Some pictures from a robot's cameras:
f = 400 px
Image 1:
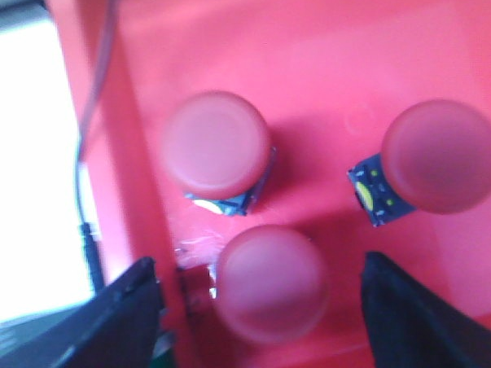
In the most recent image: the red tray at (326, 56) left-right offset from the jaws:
right by 34mm
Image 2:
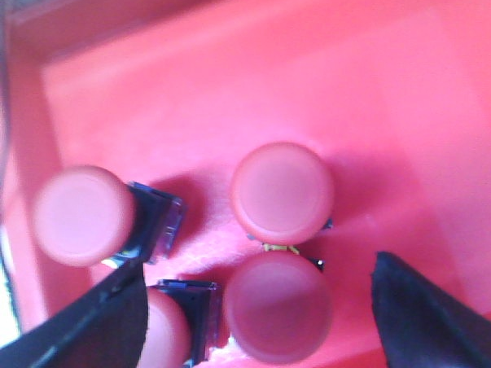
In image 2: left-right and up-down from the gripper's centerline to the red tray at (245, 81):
left by 11mm and up by 41mm
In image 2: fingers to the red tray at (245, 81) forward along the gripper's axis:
141mm
